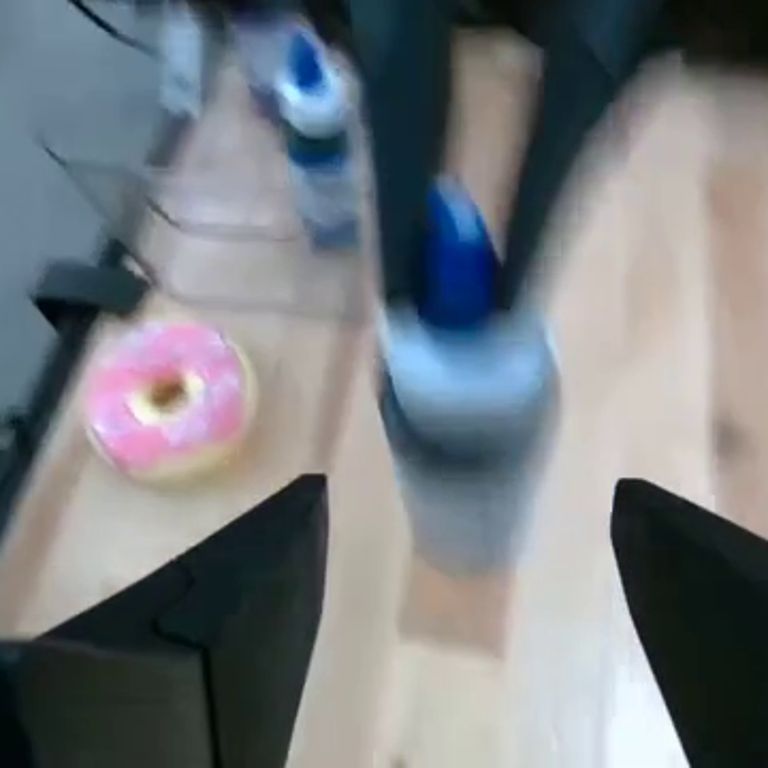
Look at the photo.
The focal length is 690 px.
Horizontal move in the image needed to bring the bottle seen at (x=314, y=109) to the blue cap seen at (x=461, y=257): right.
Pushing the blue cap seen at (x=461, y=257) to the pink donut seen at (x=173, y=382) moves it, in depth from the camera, farther
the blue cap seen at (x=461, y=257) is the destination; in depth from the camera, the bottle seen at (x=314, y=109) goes closer
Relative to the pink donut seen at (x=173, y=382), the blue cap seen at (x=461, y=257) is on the right in the image.
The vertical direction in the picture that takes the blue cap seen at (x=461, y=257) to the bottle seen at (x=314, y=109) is up.
